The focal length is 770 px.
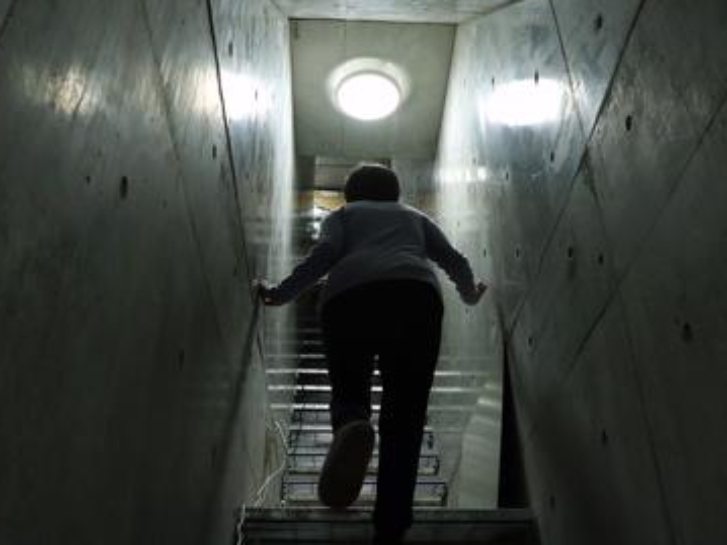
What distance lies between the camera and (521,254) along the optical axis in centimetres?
332

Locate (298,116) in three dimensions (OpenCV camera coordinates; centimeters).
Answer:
(-50, -122, 586)

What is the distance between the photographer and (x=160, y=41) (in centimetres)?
160

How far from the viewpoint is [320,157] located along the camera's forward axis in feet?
21.5

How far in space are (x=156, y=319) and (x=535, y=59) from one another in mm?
1893

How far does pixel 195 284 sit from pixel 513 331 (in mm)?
1785

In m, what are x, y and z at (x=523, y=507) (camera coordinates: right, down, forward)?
(0.65, 0.94, 3.20)

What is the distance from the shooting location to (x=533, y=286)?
308 cm

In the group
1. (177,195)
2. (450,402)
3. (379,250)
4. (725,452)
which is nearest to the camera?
(725,452)

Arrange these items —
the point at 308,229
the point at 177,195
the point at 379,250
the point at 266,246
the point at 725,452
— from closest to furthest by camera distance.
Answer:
the point at 725,452
the point at 177,195
the point at 379,250
the point at 266,246
the point at 308,229

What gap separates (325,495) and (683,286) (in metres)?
1.73

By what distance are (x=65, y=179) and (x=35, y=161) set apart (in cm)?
11

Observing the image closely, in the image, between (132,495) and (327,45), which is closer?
(132,495)

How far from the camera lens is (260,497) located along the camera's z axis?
12.3 ft

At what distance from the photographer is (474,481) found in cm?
391

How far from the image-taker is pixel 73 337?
1.22 m

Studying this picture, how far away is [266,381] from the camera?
13.1ft

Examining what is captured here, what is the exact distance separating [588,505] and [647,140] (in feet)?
3.85

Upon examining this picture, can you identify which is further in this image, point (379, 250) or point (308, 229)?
point (308, 229)

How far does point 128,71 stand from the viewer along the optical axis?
4.57ft

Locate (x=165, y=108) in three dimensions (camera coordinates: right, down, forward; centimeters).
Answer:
(-43, -36, 167)

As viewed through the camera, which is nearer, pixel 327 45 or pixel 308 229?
pixel 327 45

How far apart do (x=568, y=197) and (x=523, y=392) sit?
1044 mm
